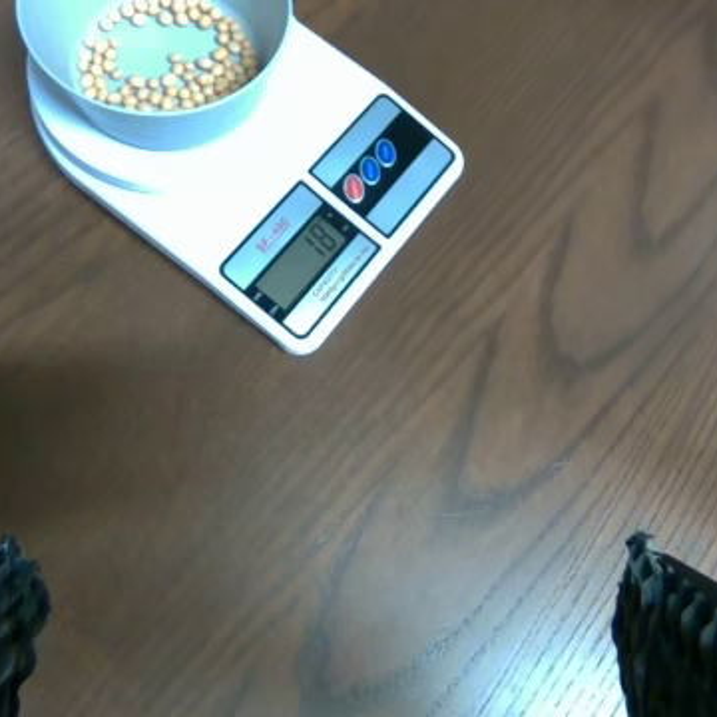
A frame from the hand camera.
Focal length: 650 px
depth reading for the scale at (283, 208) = 33 centimeters
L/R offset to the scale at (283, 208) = Left: 3 centimeters
